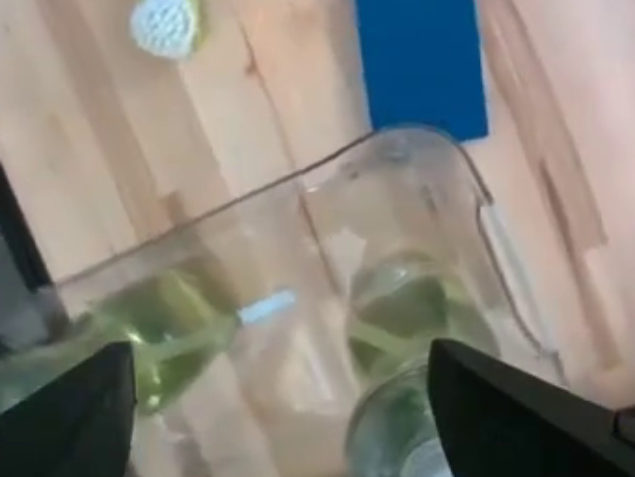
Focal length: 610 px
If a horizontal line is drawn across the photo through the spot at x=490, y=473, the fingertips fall above it.
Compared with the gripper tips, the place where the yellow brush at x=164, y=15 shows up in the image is higher.
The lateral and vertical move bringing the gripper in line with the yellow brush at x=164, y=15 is 2.1 inches to the left and 2.8 inches up.
